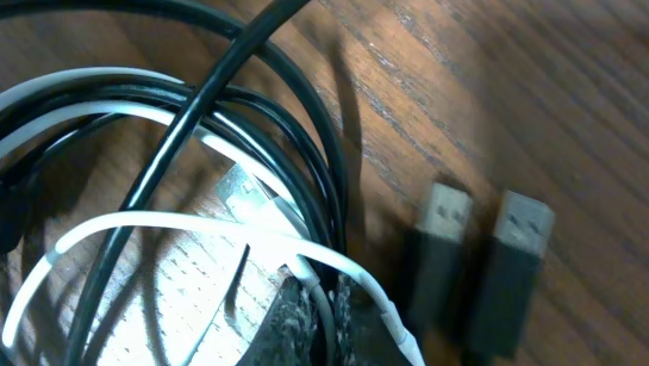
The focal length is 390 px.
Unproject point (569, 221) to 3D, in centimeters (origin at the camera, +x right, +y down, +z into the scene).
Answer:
(6.7, 1.0, 10.6)

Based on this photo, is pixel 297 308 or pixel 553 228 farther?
pixel 553 228

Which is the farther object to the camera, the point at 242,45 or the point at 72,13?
the point at 72,13

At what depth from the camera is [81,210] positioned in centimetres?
10.8

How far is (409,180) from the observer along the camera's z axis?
0.107 metres

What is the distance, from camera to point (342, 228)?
0.100 metres

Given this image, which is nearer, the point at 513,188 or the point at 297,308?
the point at 297,308

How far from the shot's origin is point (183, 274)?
4.18 inches

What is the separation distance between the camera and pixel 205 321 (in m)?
0.105

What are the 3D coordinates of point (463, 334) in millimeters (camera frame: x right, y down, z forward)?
(37, 40, 103)

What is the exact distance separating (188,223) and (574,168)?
103 mm

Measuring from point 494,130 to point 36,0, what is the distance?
0.383 feet

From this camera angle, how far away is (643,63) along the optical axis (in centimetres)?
10.9

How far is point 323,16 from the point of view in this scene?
11.1 cm

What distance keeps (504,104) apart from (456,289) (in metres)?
0.053

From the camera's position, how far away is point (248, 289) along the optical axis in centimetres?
10.6

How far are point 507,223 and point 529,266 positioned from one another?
0.012 m

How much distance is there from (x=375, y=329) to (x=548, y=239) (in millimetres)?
64

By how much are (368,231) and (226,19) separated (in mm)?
67

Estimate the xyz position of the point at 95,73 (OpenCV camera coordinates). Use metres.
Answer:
(-0.056, -0.027, 0.093)

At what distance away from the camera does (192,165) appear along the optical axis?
10.8 cm
